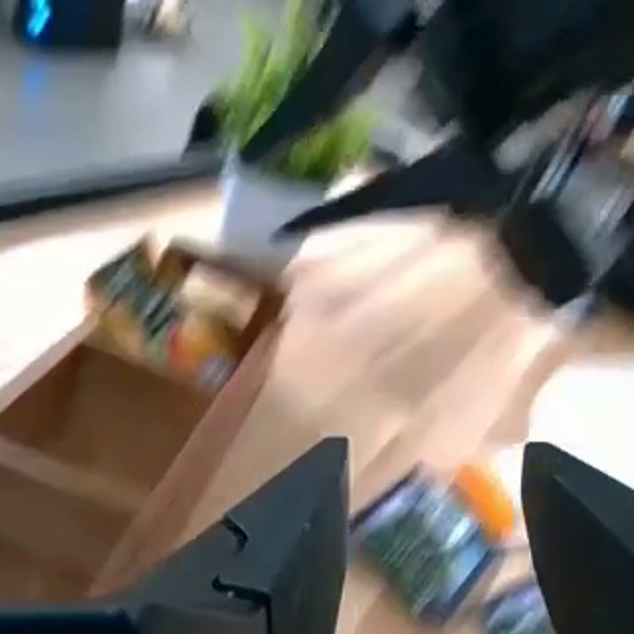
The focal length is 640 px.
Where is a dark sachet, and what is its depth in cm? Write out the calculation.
Pixel: (419, 537)
Opposite edges: (383, 495), (468, 595)
Size in pixels = √((468 − 383)² + (595 − 495)²) = 131 px
Real size ≈ 6.6 cm
Distance = focal length × real size / size in pixels = 640 × 6.6 / 131 = 32.2 cm
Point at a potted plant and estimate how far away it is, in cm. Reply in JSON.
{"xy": [278, 189], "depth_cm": 43.3}
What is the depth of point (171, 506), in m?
0.237
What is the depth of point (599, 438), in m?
0.466
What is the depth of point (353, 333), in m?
0.459
